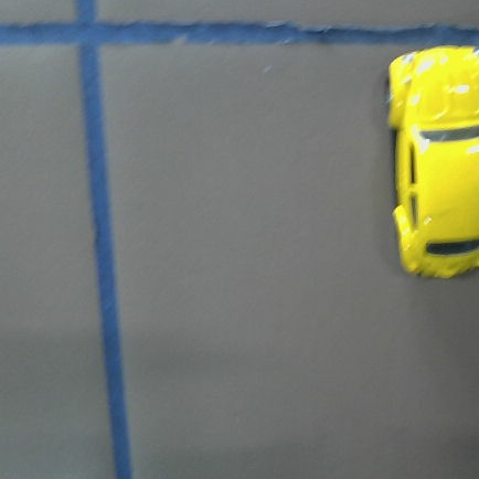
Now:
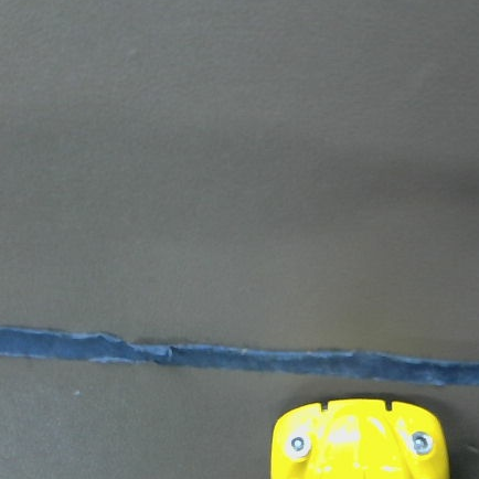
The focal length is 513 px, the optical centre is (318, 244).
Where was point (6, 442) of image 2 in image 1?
[217, 113]
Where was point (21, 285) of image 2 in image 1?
out of view
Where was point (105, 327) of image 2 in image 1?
[289, 17]
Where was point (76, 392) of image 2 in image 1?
[267, 68]
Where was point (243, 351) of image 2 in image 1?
[369, 27]
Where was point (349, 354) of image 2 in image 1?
[430, 26]
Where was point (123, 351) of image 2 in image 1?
[298, 33]
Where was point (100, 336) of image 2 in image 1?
[284, 24]
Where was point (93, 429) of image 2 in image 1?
[274, 98]
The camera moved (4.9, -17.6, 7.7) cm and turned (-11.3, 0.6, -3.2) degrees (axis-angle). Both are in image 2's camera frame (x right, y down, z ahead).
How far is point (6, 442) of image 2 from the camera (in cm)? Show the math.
Same point in image 1: (217, 113)
Lens distortion: small
Without the rotation = (217, 113) rotated by (11.3, -0.6, 3.2) degrees = (215, -9)
Parallax in y = -9 - 442 = -451 px
Pixels from centre = -9 - 244 = -253 px
Depth = (focal length × move down - pixels from centre × move ahead) / parallax = (513 × (-17.6) - (-253) × 7.7) / (-451) = (-9028.8 - (-1948.1)) / (-451) = -7080.7 / (-451) = 15.7 cm
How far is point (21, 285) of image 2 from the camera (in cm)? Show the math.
Same point in image 1: out of view, so can't triangulate
Depth ≈ 13.5 cm
